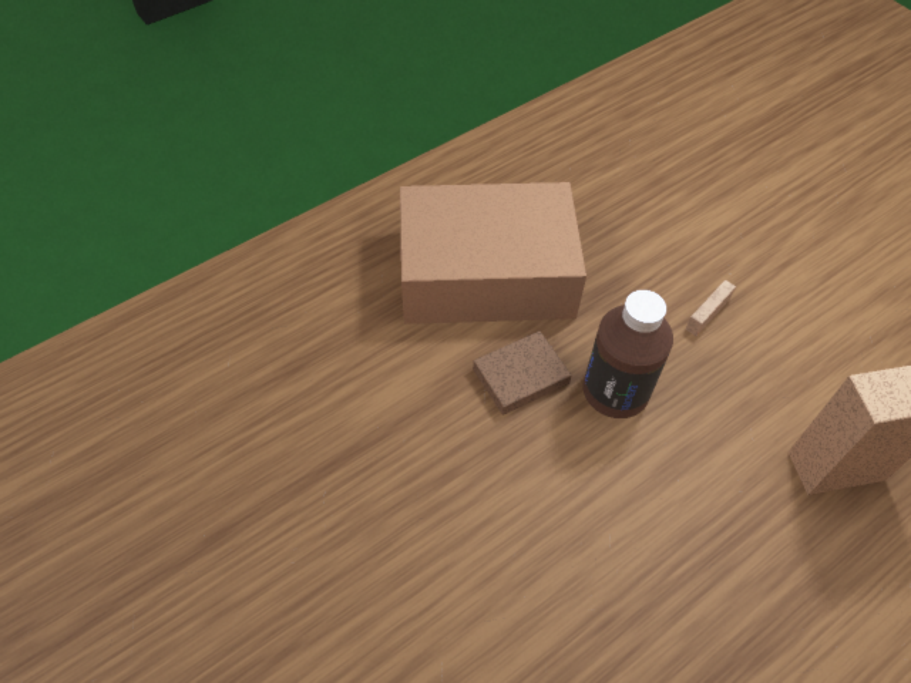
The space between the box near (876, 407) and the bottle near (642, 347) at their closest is 0.12 metres.
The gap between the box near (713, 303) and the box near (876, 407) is 0.13 metres.
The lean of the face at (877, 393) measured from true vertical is 90°.
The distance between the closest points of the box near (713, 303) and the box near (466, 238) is 0.10 metres.
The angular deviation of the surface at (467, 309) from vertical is 0°.
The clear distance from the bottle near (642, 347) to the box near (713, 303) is 0.07 metres.
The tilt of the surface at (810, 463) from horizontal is 90°.
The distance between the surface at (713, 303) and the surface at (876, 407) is 0.20 metres.
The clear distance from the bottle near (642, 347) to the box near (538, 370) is 0.01 metres.
